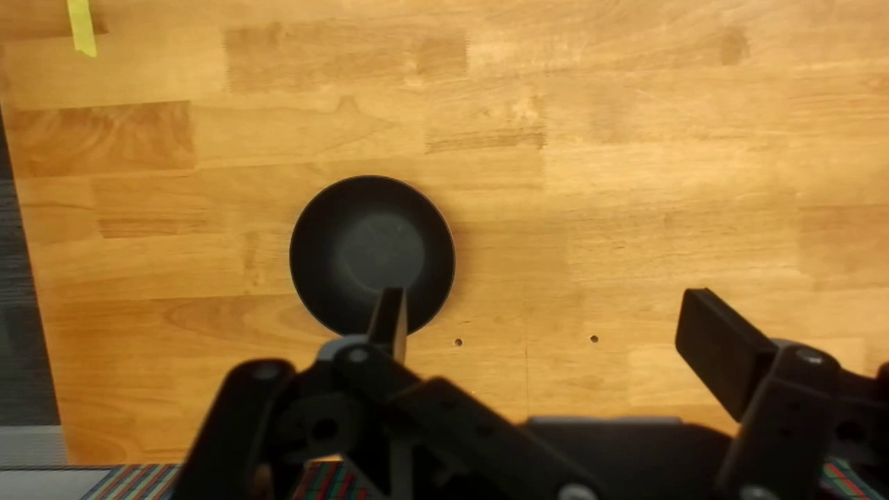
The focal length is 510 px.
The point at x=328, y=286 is 0.021 m above the table.
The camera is 0.583 m above the table.
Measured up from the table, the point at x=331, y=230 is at 0.016 m.
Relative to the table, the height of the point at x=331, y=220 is 0.021 m.
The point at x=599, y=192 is 0.000 m above the table.
